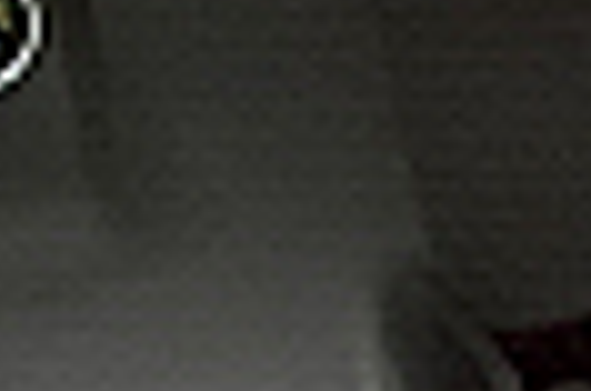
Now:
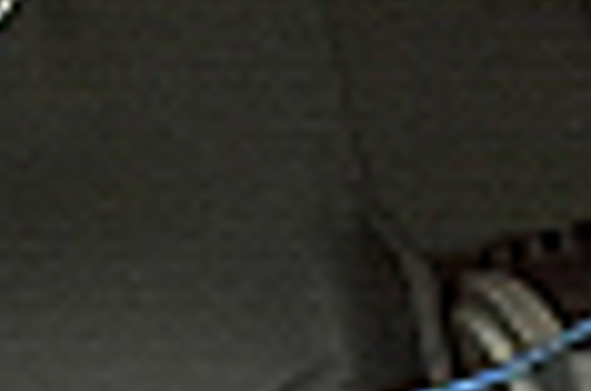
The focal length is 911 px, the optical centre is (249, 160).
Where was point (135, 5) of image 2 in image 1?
[172, 53]
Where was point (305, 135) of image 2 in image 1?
[368, 210]
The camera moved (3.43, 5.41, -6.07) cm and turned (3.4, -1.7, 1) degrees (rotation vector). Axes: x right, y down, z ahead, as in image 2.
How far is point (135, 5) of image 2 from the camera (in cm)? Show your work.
In image 1: (172, 53)
Lens distortion: small
With the camera's turn undone = (172, 53) rotated by (-3.4, 1.7, -1) degrees = (198, 109)
Parallax in y = 109 − 5 = 104 px
Pixels from centre = 109 − 160 = -51 px
Depth = (focal length × move down − pixels from centre × move ahead) / parallax = (911 × 5.41 − (-51) × (-6.07)) / 104 = (4928.51 − 309.57) / 104 = 4618.94 / 104 = 44.4 cm
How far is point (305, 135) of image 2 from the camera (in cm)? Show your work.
In image 1: (368, 210)
Lens distortion: small
With the camera's turn undone = (368, 210) rotated by (-3.4, 1.7, -1) degrees = (398, 262)
Parallax in y = 262 − 135 = 127 px
Pixels from centre = 262 − 160 = 102 px
Depth = (focal length × move down − pixels from centre × move ahead) / parallax = (911 × 5.41 − 102 × (-6.07)) / 127 = (4928.51 − (-619.14)) / 127 = 5547.65 / 127 = 43.7 cm
